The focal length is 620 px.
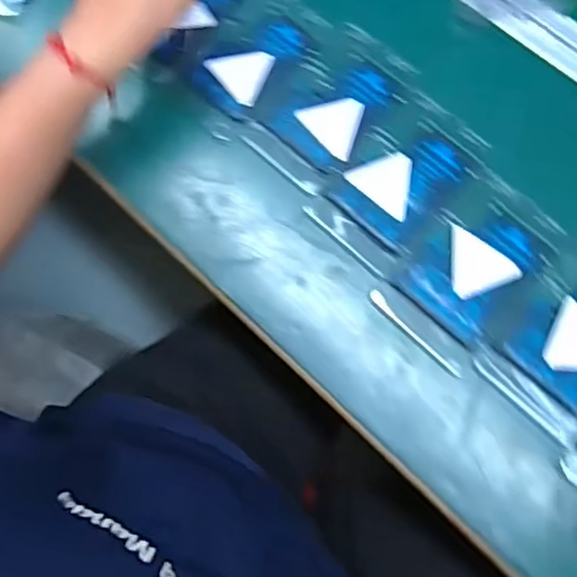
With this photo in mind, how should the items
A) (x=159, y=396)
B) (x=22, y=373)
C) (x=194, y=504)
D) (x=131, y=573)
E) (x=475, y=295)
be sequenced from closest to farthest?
(x=131, y=573) → (x=194, y=504) → (x=475, y=295) → (x=159, y=396) → (x=22, y=373)

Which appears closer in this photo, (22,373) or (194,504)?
(194,504)

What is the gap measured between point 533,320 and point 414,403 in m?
0.097

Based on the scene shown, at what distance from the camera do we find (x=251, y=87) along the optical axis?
0.447m

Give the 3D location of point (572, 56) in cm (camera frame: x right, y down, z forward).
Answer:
(21.7, -17.9, 46.0)

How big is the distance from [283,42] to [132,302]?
0.670m

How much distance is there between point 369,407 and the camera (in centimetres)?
44.4

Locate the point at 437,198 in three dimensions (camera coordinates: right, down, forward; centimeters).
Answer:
(10.5, -6.7, 44.1)

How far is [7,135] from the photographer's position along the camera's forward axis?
35.0cm

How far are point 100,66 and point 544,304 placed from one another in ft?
1.079

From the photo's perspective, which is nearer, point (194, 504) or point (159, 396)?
point (194, 504)

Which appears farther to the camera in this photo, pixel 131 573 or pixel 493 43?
pixel 493 43

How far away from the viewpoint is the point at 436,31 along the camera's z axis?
0.469m

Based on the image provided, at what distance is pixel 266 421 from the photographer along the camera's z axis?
57.4 cm

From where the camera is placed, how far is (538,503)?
0.432 meters

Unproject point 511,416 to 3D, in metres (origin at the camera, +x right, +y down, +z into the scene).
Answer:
(0.141, 0.076, 0.432)

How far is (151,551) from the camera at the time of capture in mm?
255

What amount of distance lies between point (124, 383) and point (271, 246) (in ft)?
0.663

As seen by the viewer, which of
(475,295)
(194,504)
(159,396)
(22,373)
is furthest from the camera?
(22,373)

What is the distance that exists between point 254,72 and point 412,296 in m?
0.200

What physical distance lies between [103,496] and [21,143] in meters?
0.211

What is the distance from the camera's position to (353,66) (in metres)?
0.450

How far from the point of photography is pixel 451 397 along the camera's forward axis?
439mm
